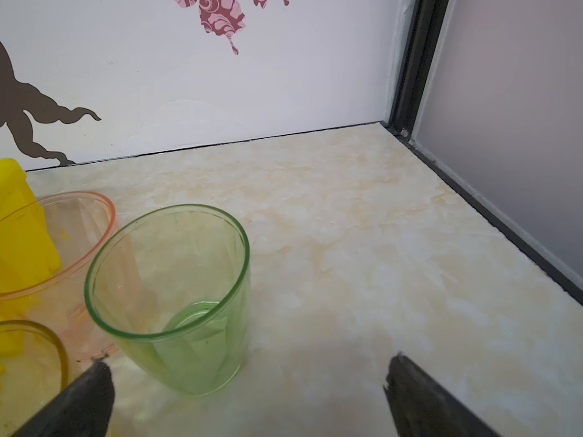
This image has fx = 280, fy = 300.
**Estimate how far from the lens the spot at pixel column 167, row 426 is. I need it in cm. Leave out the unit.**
16.3

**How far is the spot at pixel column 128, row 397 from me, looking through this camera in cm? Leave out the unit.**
17.2

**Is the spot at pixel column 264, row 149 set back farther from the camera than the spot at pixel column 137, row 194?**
yes

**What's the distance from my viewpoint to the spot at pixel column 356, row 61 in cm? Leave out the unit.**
46.0

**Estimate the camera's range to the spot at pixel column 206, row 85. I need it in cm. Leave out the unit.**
42.0

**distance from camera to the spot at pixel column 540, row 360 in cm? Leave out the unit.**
20.7

